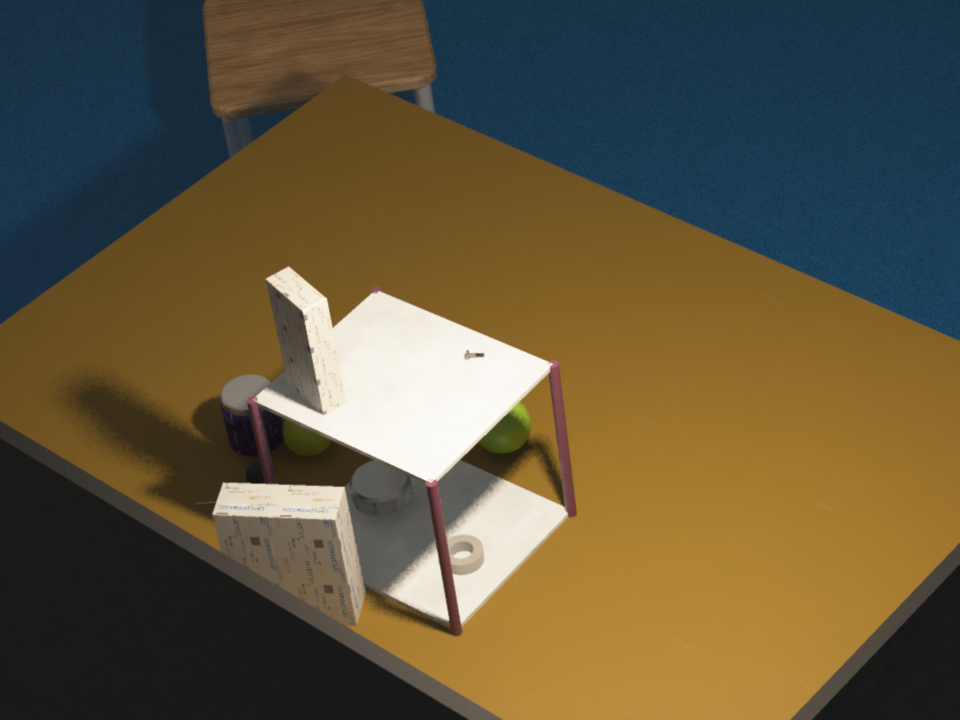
Estimate the distance that separates pixel (283,6) and the can at (379,489).
[A] 70 cm
[B] 313 cm
[C] 190 cm
[D] 116 cm
C
Work out how far the box at (295,542) is from the jar at (241,419).
[A] 36 cm
[B] 21 cm
[C] 59 cm
A
Along the viewing direction, how far away is the jar at (241,419)?
[A] 527 cm
[B] 259 cm
[C] 752 cm
[D] 370 cm
D
Pixel (502,509) is less than 500 cm from camera, true?
[A] Yes
[B] No
A
